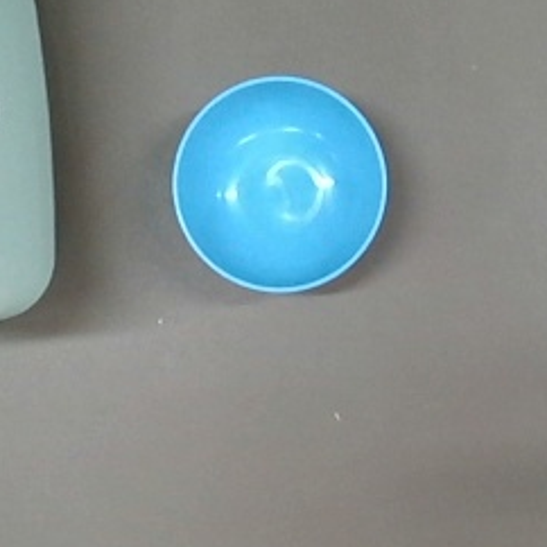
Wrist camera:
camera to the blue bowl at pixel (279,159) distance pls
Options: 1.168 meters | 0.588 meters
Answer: 0.588 meters
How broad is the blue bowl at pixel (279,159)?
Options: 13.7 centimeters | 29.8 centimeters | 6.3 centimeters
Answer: 13.7 centimeters
